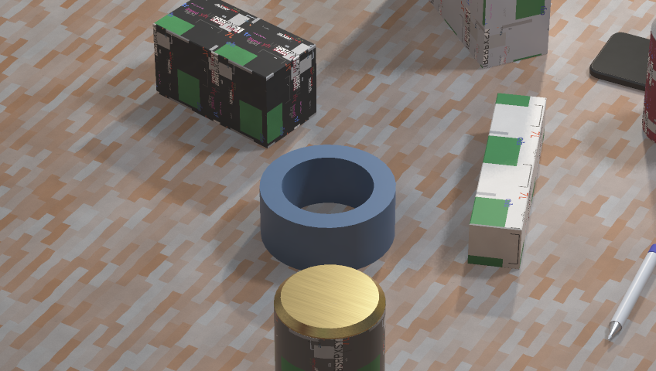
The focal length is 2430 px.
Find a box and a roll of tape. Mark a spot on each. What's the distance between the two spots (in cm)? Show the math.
Box: pixel (235, 69), depth ≈ 208.6 cm
Roll of tape: pixel (329, 185), depth ≈ 203.8 cm
Offset across the image ≈ 12.8 cm
Depth offset = 208.6 - 203.8 = 4.8 cm
Total distance = sqrt(offset across the image^2 + depth offset^2) = sqrt(12.8^2 + 4.8^2) = 13.7 cm
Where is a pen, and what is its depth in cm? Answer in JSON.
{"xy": [633, 292], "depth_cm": 194.0}
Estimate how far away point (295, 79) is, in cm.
210.0
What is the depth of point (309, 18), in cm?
227.3
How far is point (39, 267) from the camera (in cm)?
198.3
